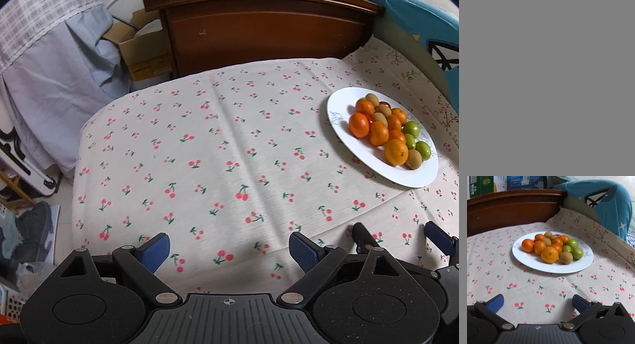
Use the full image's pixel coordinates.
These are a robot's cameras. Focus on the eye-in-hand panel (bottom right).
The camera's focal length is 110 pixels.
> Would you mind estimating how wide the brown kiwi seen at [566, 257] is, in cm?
Probably around 2.9 centimeters.
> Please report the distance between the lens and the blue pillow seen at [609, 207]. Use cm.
Estimated at 18.8 centimeters.
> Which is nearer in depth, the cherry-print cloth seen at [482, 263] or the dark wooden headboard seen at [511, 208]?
The cherry-print cloth is closer.
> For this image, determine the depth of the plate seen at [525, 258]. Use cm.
Depth: 22.0 centimeters.
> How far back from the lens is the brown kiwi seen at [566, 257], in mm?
Roughly 204 millimeters.
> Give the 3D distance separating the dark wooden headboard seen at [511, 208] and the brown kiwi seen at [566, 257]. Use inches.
My estimate is 13.6 inches.
